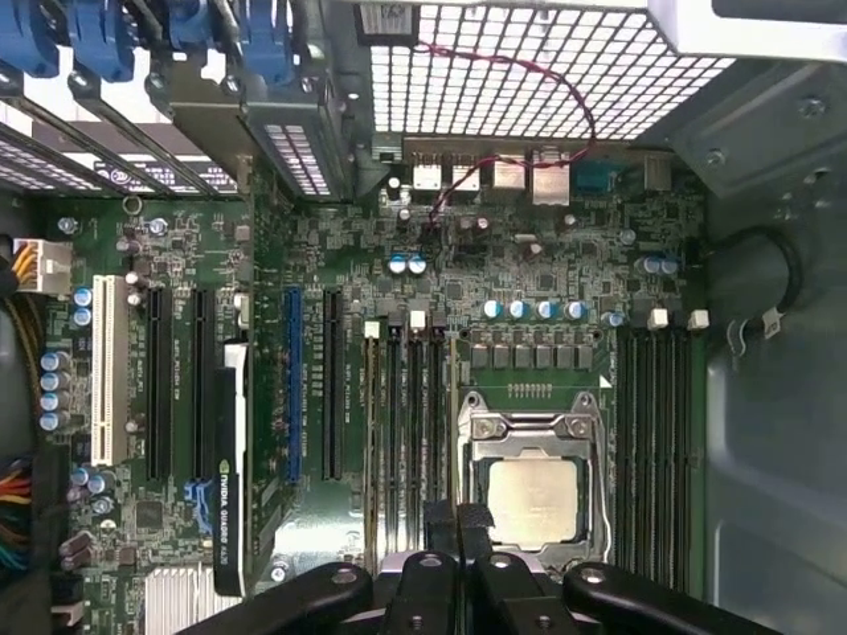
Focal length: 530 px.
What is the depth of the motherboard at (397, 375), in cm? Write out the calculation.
Physical size ≈ 31.0 cm
Edges: (42, 426), (691, 334)
Size in pixels = √((691 - 42)² + (426 - 334)²) = 655 px
Distance = focal length · physical size / size in pixels = 530 · 31.0 / 655 = 25.1 cm
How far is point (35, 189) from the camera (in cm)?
23.1
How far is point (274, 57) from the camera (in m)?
0.132
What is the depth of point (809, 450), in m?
0.204
